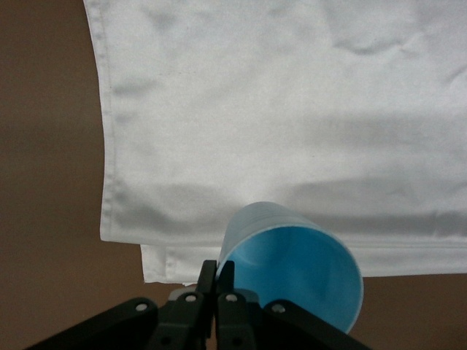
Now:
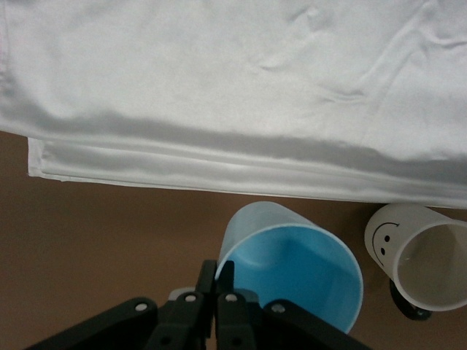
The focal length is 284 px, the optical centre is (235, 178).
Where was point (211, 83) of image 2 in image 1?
[356, 159]
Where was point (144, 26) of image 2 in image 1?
[274, 104]
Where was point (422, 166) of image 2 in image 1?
out of view
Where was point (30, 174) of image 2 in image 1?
[146, 281]
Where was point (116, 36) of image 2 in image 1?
[241, 119]
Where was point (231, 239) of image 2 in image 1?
moved
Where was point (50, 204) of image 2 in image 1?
hidden
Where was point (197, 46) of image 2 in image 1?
[338, 120]
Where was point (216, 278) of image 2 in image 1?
on the gripper
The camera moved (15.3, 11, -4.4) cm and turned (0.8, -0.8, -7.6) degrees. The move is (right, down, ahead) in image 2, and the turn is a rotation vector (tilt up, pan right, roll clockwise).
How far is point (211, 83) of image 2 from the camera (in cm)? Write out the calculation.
Match in image 1: (356, 159)
Lens distortion: small
Corrected for the turn = (356, 159) rotated by (-0.8, 0.8, 7.6) degrees = (362, 179)
Shift in x = 362 - 211 = 151 px
Pixels from centre = 362 - 235 = 127 px
Depth = (focal length * move right - pixels from centre * move ahead) / shift = (284 * 15.3 - 127 * (-4.4)) / 151 = (4345.2 - (-558.8)) / 151 = 4904 / 151 = 32.5 cm
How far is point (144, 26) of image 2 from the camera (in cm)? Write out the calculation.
Match in image 1: (274, 104)
Lens distortion: small
Corrected for the turn = (274, 104) rotated by (-0.8, 0.8, 7.6) degrees = (287, 114)
Shift in x = 287 - 144 = 143 px
Pixels from centre = 287 - 235 = 52 px
Depth = (focal length * move right - pixels from centre * move ahead) / shift = (284 * 15.3 - 52 * (-4.4)) / 143 = (4345.2 - (-228.8)) / 143 = 4574 / 143 = 32.0 cm
